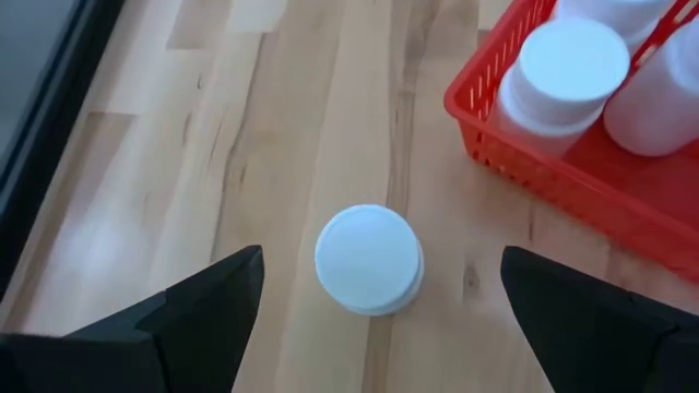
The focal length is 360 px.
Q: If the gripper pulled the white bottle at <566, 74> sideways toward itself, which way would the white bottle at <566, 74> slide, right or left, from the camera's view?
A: left
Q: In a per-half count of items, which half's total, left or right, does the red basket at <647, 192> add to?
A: right
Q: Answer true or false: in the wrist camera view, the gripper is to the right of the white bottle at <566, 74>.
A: false
